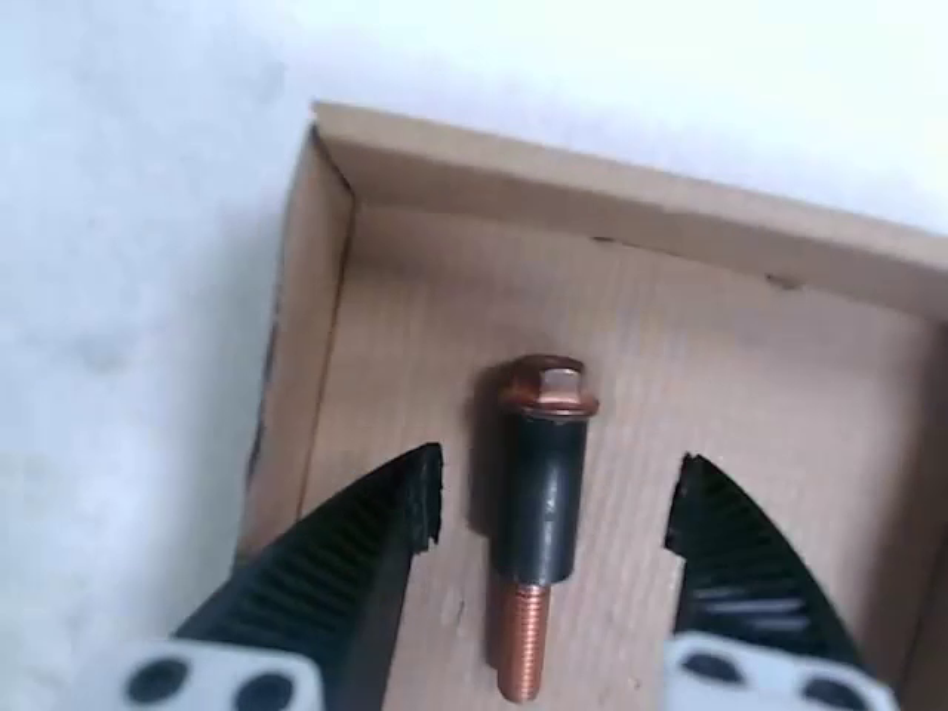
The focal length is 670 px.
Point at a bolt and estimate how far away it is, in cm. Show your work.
Position in the image: (548, 403)
Endpoints: (499, 527), (576, 531)
Apparent span = √((576 - 499)² + (531 - 527)²) = 77 px
Real span ≈ 1.6 cm
Depth = focal length · real span / apparent span = 670 · 1.6 / 77 = 13.9 cm
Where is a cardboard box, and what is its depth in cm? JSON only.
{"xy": [756, 332], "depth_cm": 14.4}
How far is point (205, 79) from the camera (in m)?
0.134
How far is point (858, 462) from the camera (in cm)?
15.0
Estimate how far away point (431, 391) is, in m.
0.142
